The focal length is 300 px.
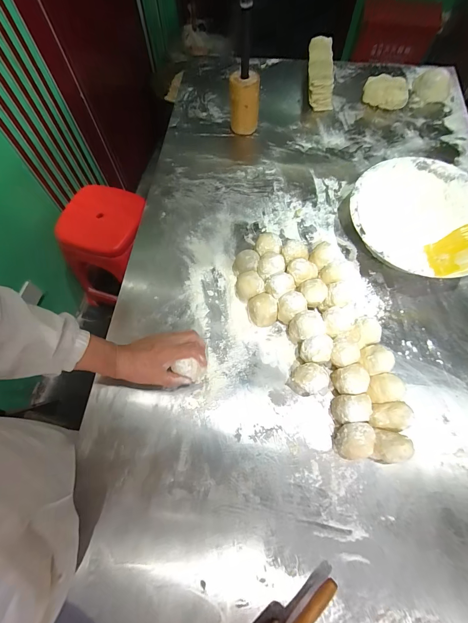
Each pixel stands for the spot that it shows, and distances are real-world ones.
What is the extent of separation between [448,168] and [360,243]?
0.230 metres

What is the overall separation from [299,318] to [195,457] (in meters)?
0.295

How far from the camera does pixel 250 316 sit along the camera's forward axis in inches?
22.47

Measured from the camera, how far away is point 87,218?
1089mm

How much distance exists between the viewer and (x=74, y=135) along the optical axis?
1158 mm

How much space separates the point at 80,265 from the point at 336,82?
1.172 m

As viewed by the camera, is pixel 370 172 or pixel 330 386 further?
pixel 370 172

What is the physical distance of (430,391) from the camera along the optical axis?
0.527 meters

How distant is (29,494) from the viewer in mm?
350

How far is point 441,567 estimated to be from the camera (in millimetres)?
433

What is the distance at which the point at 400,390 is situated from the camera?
0.479 m

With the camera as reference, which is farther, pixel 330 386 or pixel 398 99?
pixel 398 99

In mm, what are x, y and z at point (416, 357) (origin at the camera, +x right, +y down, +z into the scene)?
(338, 86, 549)

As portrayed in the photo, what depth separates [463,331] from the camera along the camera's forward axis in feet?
1.855

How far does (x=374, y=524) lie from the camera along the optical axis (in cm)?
45.0

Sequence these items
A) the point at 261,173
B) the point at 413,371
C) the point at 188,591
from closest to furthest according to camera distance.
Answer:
the point at 188,591
the point at 413,371
the point at 261,173

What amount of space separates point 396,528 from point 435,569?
68 mm

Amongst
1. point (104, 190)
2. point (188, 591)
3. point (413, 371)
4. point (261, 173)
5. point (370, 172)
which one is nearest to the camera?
point (188, 591)

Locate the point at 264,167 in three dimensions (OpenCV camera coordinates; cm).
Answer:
(7.8, -36.1, 74.2)

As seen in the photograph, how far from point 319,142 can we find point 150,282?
571mm

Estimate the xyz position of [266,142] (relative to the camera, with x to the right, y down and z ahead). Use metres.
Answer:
(0.086, -0.444, 0.777)

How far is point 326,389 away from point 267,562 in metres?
0.275

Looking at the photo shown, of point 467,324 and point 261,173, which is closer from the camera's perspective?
point 467,324
